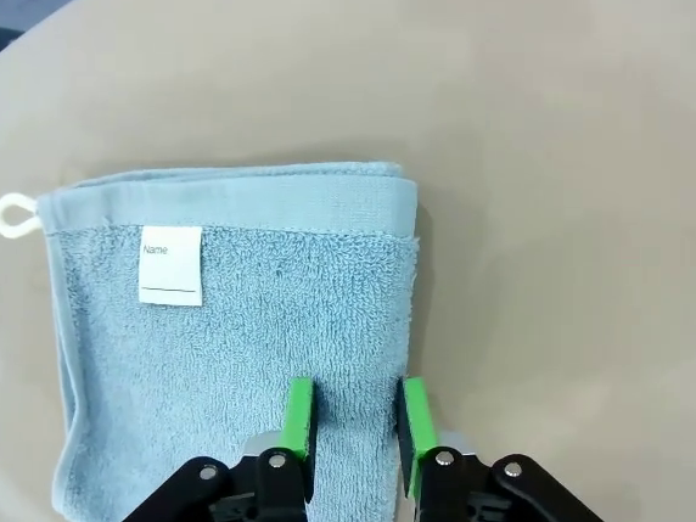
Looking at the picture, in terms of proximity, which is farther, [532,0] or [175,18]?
[175,18]

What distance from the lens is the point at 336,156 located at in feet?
0.55

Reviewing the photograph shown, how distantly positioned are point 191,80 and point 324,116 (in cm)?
6.8

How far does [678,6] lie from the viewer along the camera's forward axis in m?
0.13

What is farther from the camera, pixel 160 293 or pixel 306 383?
pixel 160 293

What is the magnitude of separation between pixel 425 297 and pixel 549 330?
1.94 inches

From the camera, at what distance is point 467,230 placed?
0.16m

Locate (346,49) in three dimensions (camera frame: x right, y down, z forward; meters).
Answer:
(-0.001, -0.085, 0.163)

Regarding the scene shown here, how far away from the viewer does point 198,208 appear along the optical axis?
0.496 feet

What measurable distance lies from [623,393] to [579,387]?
20 millimetres

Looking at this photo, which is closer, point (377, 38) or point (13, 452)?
point (377, 38)

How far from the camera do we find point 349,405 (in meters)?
0.14

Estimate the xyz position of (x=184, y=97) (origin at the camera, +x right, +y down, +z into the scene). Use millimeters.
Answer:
(-74, -74, 183)

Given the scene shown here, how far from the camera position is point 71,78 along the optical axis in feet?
0.66

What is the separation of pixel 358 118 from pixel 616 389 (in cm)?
14.7

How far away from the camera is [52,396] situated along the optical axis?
222 mm

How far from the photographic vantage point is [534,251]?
152mm
